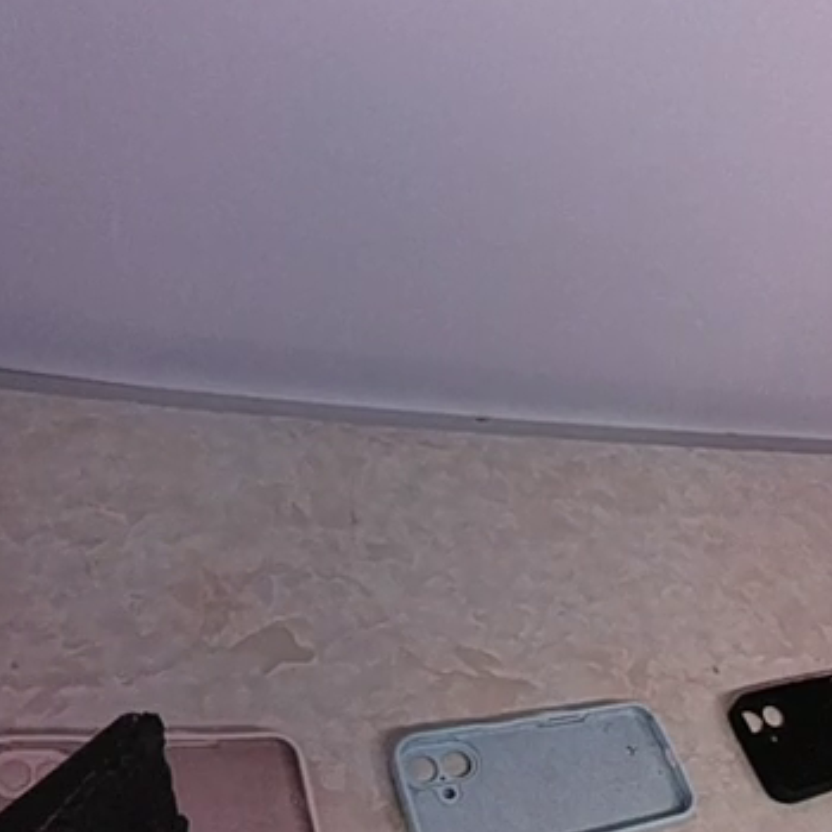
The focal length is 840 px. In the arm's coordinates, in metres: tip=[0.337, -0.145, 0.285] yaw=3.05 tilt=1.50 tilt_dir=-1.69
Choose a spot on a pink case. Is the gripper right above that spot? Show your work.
Pink case: pixel (248, 807)
Going straight down, the gripper lands: below the picture
Error right in the picture ≈ -0.039 m
Error up in the picture ≈ 0.121 m
Picture right, in the arm's axes = (cos(yaw), sin(yaw)) = (cos(3.05), sin(3.05)) = (-0.996, 0.091)
Picture up, in the arm's axes = (-sin(yaw), cos(yaw)) = (-0.091, -0.996)
Move = error right * picture right + error up * picture up = -0.039 * (-0.996, 0.091) + 0.121 * (-0.091, -0.996) = (0.028, -0.124) m
Goal = tip + move = (0.337, -0.145) + (0.028, -0.124) = (0.365, -0.269) m
Distance to move = sqrt(0.028^2 + (-0.124)^2) = 0.127 m
Lined up (within 0.02 m)? 0.127 >= 0.02, so no
